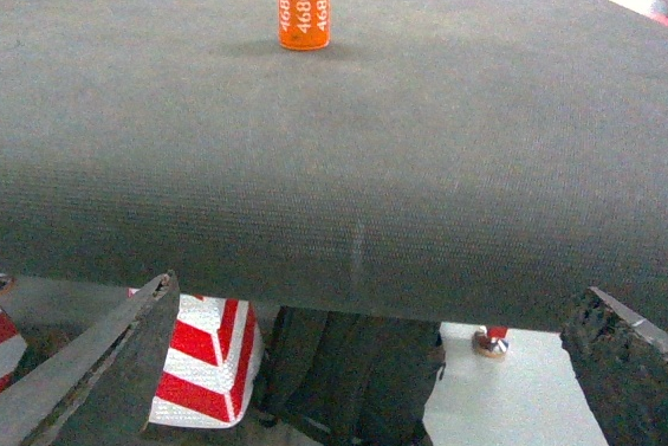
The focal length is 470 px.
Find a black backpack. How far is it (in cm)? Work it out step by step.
Position in the image: (348, 377)
Opposite edges: (259, 374), (431, 391)
Apparent size = sqrt((431 - 259)^2 + (391 - 374)^2) = 173 px
True size: about 33.4 cm
Distance from the camera = focal length * true size / apparent size = 470 * 33.4 / 173 = 90.7 cm
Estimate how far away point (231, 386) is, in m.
0.818
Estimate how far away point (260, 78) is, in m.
0.354
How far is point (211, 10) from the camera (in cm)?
56.3
